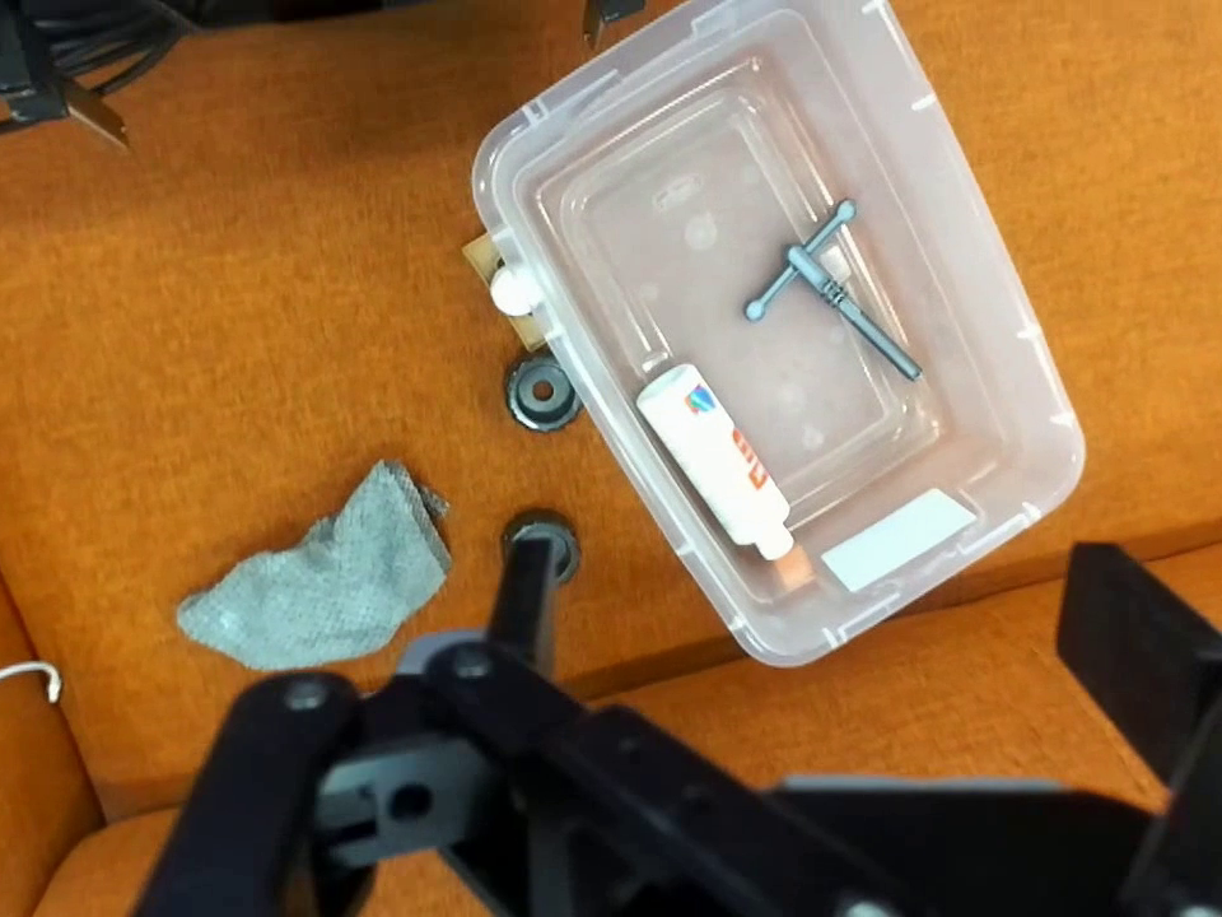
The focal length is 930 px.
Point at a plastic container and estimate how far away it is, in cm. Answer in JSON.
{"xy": [945, 243], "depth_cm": 62.8}
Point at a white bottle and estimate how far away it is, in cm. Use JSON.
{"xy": [710, 451], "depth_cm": 67.2}
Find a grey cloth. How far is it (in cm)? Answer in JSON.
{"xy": [330, 580], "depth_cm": 66.4}
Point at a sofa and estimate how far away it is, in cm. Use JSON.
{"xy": [247, 319], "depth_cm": 65.1}
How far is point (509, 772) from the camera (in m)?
0.098
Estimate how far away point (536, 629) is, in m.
0.127
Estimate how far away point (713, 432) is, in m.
0.673
